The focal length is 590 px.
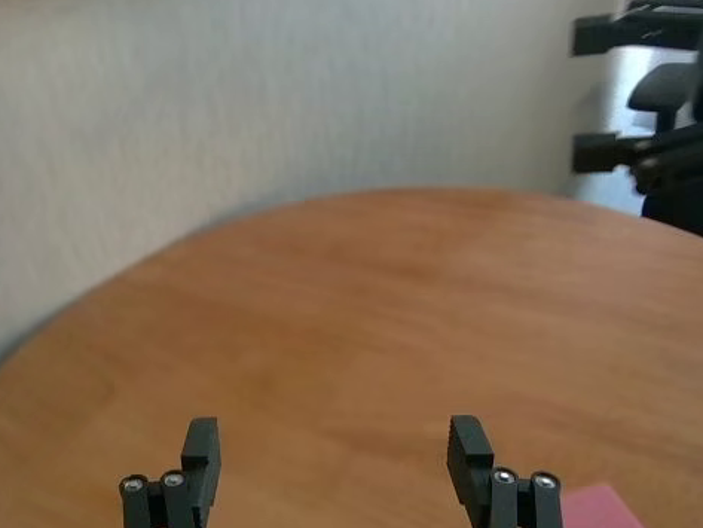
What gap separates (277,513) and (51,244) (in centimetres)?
28.6

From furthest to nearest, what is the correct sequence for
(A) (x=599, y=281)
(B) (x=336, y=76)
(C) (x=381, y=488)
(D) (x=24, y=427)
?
(B) (x=336, y=76) > (A) (x=599, y=281) > (D) (x=24, y=427) > (C) (x=381, y=488)

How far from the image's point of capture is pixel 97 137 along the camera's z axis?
1.459 ft

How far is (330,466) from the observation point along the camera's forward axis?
322 mm

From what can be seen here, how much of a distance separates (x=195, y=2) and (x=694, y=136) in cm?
38.3

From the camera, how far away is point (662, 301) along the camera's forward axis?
0.408 m

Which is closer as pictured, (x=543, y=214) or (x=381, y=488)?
(x=381, y=488)

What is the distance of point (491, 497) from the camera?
142mm

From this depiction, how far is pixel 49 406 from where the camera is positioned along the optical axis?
1.228 feet

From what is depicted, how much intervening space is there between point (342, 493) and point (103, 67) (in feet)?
1.149

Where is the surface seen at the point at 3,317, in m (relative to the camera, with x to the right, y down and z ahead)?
(-0.273, 0.042, 0.432)

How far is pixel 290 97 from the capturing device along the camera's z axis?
585 mm

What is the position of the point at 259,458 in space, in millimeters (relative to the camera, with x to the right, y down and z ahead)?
(-53, 112, 330)

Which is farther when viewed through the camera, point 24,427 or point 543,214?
point 543,214

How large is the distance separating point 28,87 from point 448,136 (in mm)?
571

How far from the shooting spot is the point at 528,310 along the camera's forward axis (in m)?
0.413

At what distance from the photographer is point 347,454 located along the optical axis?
0.327 meters

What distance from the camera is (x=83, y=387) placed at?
38.7 cm

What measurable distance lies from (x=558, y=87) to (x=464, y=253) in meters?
0.698

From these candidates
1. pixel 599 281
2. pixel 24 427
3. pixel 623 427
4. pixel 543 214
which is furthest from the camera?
pixel 543 214

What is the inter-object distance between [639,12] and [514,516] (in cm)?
26.2

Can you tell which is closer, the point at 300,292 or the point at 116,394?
the point at 116,394

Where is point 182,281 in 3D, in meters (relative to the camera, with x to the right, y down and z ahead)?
(-0.142, 0.015, 0.479)
